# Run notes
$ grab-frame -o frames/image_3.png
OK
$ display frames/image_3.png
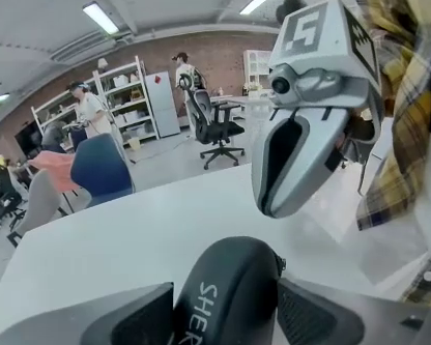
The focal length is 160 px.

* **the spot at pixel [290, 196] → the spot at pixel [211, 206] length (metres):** 0.150
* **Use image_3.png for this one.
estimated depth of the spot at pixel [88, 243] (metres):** 0.198
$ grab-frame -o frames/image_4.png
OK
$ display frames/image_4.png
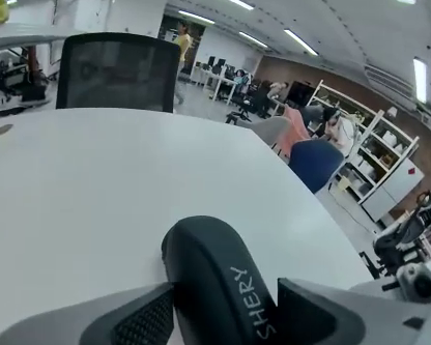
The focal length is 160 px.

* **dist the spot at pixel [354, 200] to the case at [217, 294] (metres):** 4.387
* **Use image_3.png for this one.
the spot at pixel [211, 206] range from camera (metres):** 0.245
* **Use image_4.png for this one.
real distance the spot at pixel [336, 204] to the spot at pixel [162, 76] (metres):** 3.268
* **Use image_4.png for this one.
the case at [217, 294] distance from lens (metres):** 0.083
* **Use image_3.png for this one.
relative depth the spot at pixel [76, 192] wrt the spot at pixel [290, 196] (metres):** 2.020
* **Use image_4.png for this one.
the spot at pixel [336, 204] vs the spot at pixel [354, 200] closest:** spot at pixel [336, 204]
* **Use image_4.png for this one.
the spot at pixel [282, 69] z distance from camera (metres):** 5.140
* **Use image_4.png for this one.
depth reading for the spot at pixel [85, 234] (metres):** 0.130
